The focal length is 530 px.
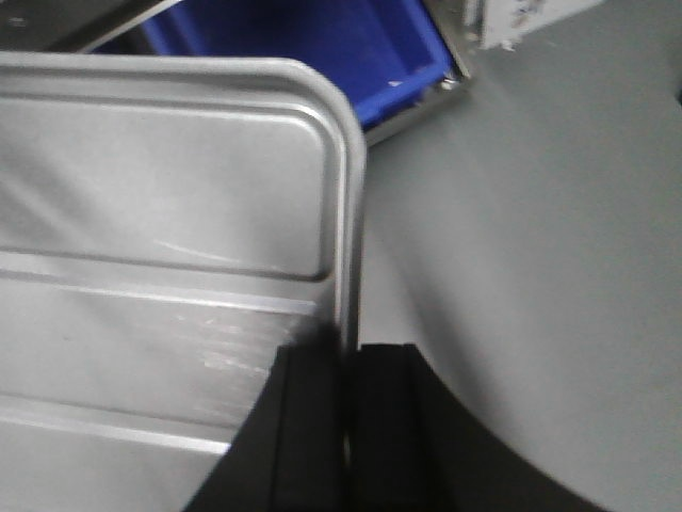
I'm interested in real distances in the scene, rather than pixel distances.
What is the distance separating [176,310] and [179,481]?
52mm

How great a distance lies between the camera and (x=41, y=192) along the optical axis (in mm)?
132

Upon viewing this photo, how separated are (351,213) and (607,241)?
3.139ft

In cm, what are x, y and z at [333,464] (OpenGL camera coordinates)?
(-0.1, -3.2, -7.5)

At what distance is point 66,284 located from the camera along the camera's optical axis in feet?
0.439

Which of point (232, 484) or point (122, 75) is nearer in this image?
point (232, 484)

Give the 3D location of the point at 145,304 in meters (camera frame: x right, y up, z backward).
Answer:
(-0.046, -0.015, -0.124)

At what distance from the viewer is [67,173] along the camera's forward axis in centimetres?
12.6

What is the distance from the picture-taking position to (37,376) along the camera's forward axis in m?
0.156

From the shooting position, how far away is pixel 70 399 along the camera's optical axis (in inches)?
5.84

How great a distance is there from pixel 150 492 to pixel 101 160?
0.090 meters

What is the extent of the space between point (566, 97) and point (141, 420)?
98.7 cm

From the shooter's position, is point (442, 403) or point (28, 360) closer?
point (442, 403)

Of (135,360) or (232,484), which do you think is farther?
(135,360)

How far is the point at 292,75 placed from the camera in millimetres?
109

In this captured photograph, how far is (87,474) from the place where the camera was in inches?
6.03

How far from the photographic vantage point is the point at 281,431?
0.081 metres
